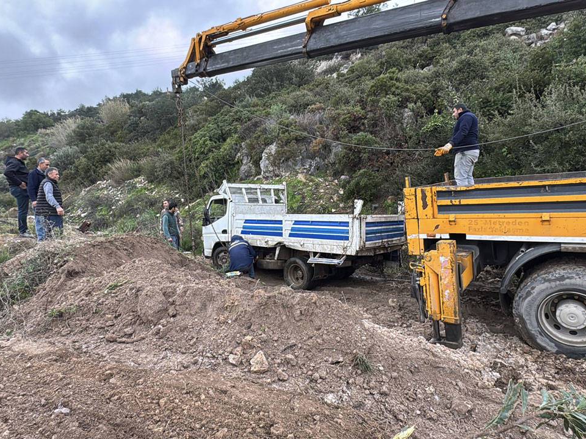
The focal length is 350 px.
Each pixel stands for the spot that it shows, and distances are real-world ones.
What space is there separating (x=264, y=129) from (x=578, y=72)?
10068mm

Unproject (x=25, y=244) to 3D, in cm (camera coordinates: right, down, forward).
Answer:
(-492, 47, 638)

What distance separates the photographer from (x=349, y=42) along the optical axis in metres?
4.70

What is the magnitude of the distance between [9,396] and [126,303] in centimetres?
161

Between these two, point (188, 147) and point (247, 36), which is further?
point (188, 147)

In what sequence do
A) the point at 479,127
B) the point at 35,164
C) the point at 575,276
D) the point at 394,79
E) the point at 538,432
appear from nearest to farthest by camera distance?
the point at 538,432 → the point at 575,276 → the point at 479,127 → the point at 394,79 → the point at 35,164

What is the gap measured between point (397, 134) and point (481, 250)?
676 cm

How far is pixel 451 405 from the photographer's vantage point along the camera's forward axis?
2.67 metres

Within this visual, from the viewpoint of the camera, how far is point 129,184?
57.3 ft

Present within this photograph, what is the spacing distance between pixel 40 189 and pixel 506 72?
426 inches

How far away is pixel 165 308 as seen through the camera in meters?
3.76

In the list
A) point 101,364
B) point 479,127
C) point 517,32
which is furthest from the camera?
point 517,32

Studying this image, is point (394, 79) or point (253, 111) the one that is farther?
point (253, 111)

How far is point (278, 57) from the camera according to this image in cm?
520

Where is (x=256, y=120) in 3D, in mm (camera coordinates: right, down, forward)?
(-1626, -4345, 15282)

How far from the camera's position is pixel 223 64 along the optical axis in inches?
228

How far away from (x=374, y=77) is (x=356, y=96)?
3.17 meters

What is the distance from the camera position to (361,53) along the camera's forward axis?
21007mm

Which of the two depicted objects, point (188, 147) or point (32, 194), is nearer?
point (32, 194)

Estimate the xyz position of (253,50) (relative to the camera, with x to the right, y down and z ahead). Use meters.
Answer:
(-0.63, -2.65, 5.48)

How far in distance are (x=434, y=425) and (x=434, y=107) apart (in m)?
9.66

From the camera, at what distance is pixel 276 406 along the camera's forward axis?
7.85 feet

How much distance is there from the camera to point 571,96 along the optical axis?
707 cm
